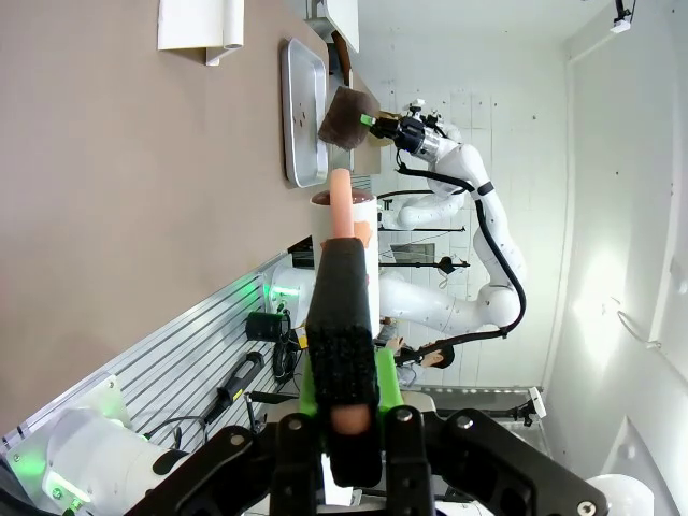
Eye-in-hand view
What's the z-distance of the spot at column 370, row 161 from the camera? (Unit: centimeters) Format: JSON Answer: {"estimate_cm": 259.7}
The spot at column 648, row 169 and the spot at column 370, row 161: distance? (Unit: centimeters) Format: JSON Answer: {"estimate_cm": 193.1}
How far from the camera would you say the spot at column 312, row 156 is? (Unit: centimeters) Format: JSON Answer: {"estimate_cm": 103.3}
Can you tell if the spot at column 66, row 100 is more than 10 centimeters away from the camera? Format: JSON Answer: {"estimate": true}
